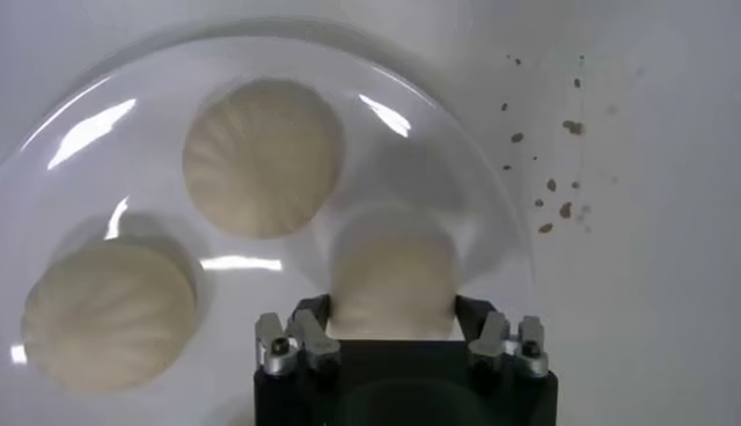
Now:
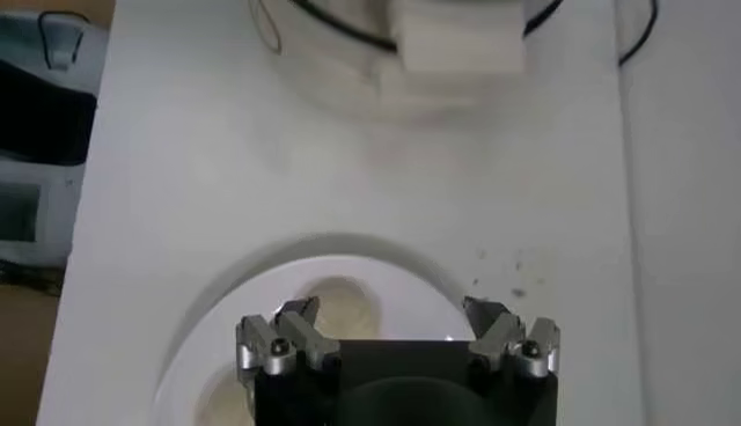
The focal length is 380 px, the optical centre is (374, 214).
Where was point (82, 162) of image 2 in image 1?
out of view
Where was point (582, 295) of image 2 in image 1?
[627, 166]
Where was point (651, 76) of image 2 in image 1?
out of view
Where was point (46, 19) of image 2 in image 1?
out of view
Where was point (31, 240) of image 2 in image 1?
out of view
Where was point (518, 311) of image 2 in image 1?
[526, 186]
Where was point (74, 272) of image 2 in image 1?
out of view
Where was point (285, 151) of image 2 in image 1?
out of view
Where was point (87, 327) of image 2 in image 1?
out of view
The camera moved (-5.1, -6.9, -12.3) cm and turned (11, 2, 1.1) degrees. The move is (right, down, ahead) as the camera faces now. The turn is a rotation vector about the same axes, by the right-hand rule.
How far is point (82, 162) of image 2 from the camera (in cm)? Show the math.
Same point in image 1: out of view, so can't triangulate
Depth ~ 79.2 cm
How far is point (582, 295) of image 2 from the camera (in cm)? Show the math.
Same point in image 1: (627, 166)
Lens distortion: small
Corrected for the turn = (627, 166) rotated by (-11, -2, -1.1) degrees = (606, 235)
Disparity in y = 235 - 295 = -60 px
Pixels from centre = 235 - 214 = 21 px
Depth = (focal length * move down - pixels from centre * move ahead) / disparity = (380 * (-6.9) - 21 * (-12.3)) / (-60) = (-2622 - (-258.3)) / (-60) = -2363.7 / (-60) = 39.4 cm
